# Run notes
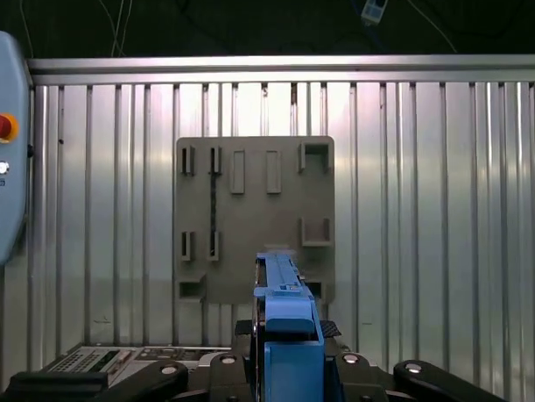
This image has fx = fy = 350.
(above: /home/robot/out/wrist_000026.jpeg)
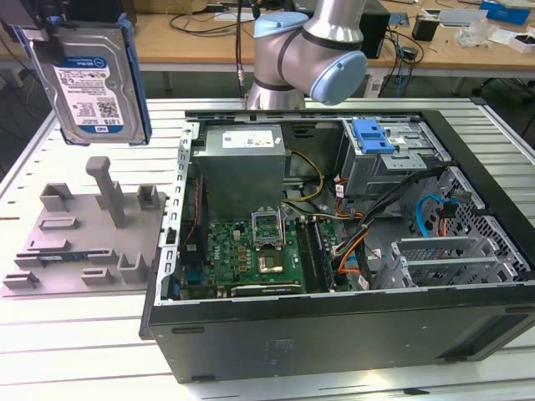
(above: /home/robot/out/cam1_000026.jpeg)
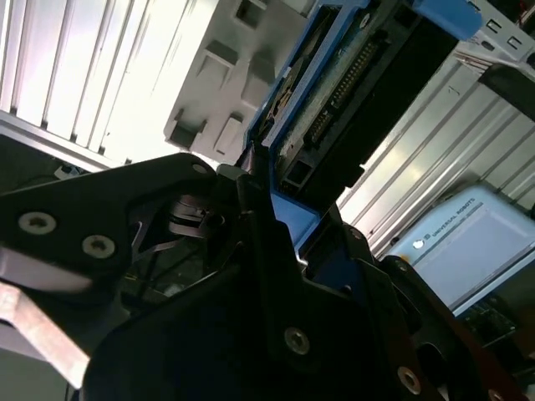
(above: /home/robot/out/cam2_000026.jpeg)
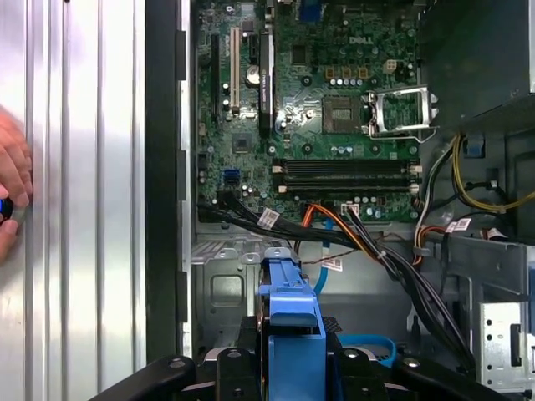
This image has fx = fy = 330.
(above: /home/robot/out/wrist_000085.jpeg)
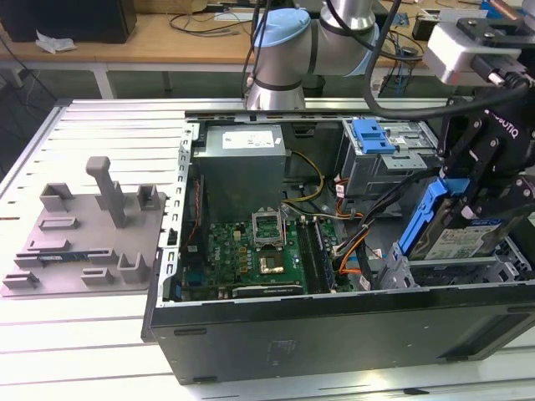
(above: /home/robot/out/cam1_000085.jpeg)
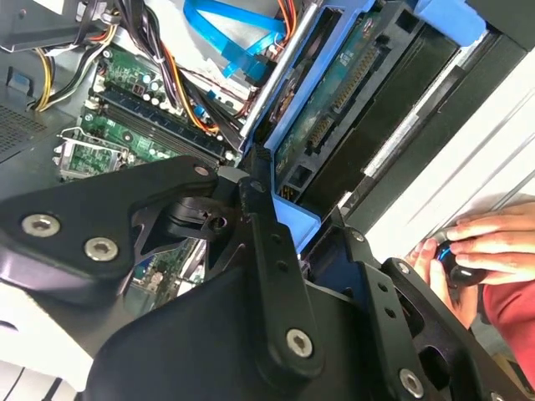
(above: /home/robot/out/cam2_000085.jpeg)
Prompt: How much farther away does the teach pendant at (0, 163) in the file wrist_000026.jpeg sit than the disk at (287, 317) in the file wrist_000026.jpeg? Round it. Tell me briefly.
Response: The teach pendant at (0, 163) in the file wrist_000026.jpeg sits 12 inches further back.

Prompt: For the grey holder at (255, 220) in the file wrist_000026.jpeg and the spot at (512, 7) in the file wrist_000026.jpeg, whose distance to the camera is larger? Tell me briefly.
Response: The spot at (512, 7) in the file wrist_000026.jpeg is further.

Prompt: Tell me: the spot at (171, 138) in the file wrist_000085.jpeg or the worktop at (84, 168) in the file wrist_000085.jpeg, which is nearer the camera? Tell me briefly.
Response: Should be the spot at (171, 138) in the file wrist_000085.jpeg.

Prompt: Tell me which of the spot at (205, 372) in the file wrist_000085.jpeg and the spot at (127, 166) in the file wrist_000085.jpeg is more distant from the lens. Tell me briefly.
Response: The spot at (127, 166) in the file wrist_000085.jpeg, it's more distant.

